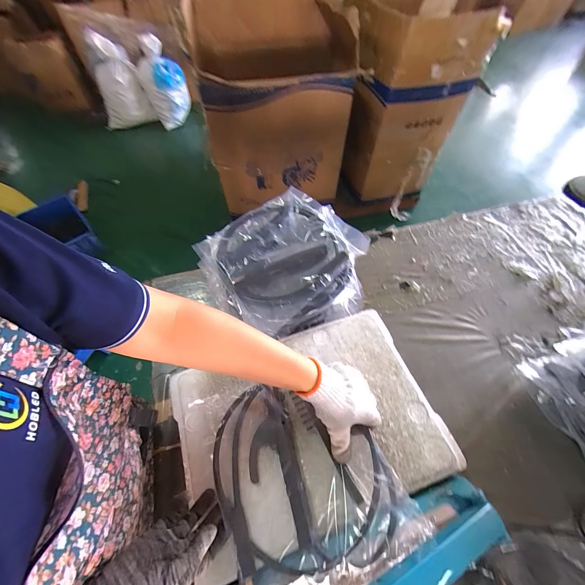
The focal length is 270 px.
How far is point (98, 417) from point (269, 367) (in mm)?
189

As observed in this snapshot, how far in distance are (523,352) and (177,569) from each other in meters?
0.67

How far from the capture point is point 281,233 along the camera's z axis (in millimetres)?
551

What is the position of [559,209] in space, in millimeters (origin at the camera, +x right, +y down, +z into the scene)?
(740, -230, 757)

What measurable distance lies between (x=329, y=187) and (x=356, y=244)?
1082 millimetres

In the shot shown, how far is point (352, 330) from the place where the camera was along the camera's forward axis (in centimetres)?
51.2

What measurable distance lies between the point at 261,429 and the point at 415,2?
6.177ft

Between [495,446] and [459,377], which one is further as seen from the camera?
[459,377]

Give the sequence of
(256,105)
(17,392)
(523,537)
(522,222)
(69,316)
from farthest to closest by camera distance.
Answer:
(256,105) → (522,222) → (523,537) → (69,316) → (17,392)

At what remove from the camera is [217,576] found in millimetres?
329

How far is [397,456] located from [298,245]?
389 mm

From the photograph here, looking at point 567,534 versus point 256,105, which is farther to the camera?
point 256,105

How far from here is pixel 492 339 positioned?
0.57m

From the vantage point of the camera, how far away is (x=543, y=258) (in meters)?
0.67

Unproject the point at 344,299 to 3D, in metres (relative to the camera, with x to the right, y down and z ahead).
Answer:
(0.109, 0.014, 0.566)

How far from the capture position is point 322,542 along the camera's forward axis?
0.35 m

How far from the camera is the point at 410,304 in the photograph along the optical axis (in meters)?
0.61

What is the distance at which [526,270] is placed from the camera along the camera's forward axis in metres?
0.66

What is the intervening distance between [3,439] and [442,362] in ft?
2.03

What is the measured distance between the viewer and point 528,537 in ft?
1.31

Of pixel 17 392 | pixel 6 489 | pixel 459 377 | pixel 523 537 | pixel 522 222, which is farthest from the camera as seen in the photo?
pixel 522 222

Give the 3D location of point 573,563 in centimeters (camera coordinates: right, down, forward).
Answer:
(39.5, 38.1, 38.2)

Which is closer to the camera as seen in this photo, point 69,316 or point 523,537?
point 69,316
